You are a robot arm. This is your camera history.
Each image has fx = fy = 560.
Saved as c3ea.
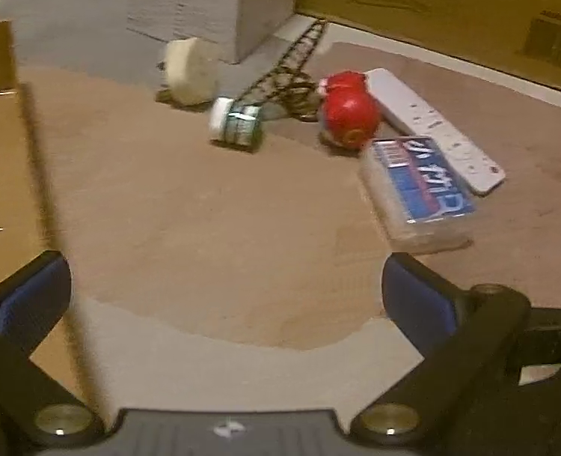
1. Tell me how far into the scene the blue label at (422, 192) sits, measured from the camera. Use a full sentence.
The range from the camera to the blue label at (422, 192) is 34.6 cm.
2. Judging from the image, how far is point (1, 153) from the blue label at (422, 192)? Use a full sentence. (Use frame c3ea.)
The distance separating point (1, 153) and the blue label at (422, 192) is roughly 28.8 cm.
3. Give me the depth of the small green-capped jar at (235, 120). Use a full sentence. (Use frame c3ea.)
The camera sees the small green-capped jar at (235, 120) at a depth of 38.3 cm.
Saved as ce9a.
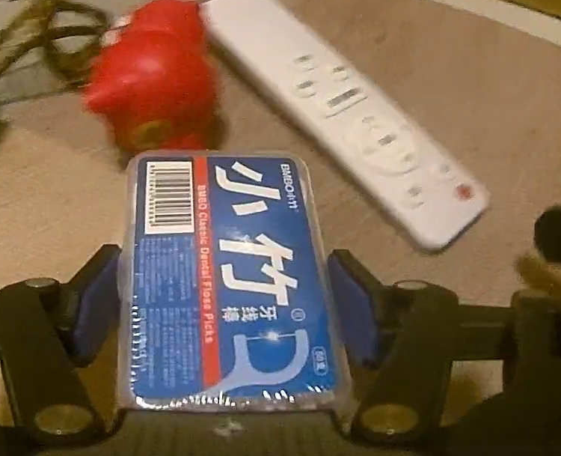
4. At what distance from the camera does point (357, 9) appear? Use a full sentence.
The camera sees point (357, 9) at a depth of 28.1 cm.
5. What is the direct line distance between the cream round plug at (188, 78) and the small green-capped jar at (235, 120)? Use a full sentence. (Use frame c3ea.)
A straight line from the cream round plug at (188, 78) to the small green-capped jar at (235, 120) would be 5.5 cm long.
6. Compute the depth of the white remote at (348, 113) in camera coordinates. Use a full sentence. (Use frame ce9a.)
The distance between the lens and the white remote at (348, 113) is 21.1 cm.
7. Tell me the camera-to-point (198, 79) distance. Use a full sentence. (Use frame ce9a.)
The camera sees point (198, 79) at a depth of 18.4 cm.
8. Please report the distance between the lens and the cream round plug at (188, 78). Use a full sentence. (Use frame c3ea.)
The cream round plug at (188, 78) has a depth from the camera of 40.1 cm.
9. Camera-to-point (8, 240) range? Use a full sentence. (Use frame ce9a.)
Along the camera's viewing axis, point (8, 240) is 17.2 cm out.
